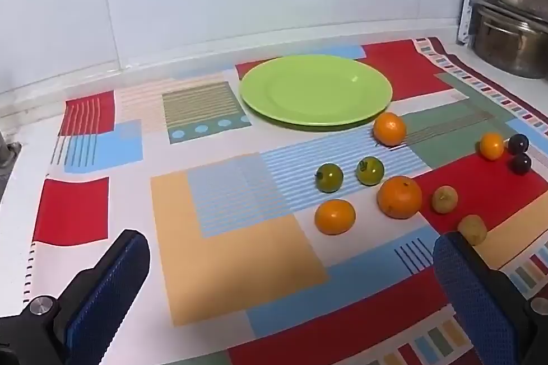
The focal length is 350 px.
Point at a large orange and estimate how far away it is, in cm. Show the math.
Pixel: (399, 199)
Endpoints: (399, 176), (399, 219)
Apparent size = 219 - 176 = 43 px
True size: about 3.9 cm
Depth = focal length * true size / apparent size = 350 * 3.9 / 43 = 31.7 cm
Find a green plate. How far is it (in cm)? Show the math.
Pixel: (293, 90)
Endpoints: (240, 90), (391, 90)
Apparent size = 391 - 240 = 151 px
True size: about 21.3 cm
Depth = focal length * true size / apparent size = 350 * 21.3 / 151 = 49.4 cm
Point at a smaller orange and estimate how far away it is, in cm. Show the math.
Pixel: (334, 216)
Endpoints: (314, 216), (355, 216)
Apparent size = 355 - 314 = 41 px
True size: about 3.5 cm
Depth = focal length * true size / apparent size = 350 * 3.5 / 41 = 29.9 cm
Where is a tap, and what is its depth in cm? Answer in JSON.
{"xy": [1, 153], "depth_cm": 37.8}
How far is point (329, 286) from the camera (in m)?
0.248
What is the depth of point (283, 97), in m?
0.484
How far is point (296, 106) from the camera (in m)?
0.461
